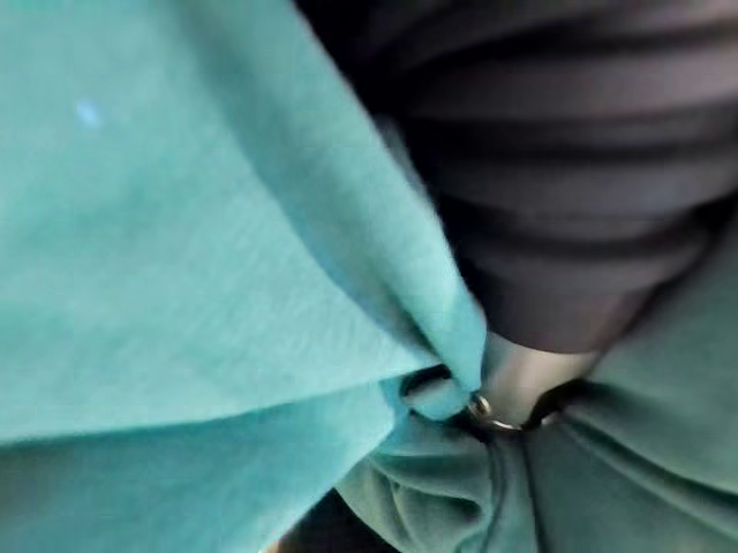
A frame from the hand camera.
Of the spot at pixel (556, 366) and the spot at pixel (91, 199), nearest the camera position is the spot at pixel (91, 199).
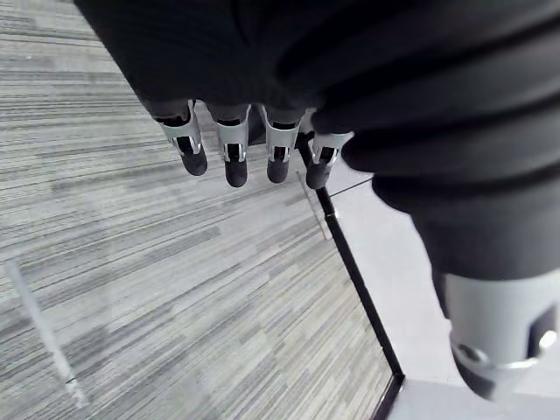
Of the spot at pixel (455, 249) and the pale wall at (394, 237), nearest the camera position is the spot at pixel (455, 249).
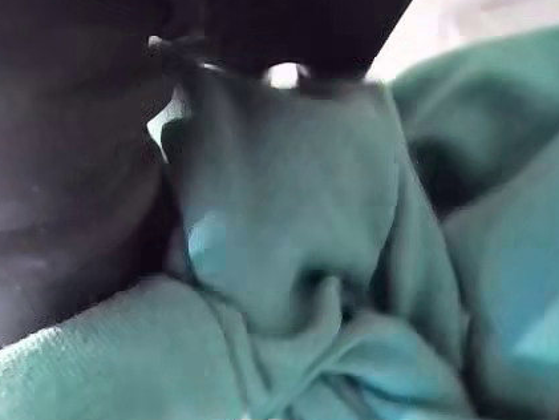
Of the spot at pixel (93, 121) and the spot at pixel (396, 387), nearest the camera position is the spot at pixel (93, 121).
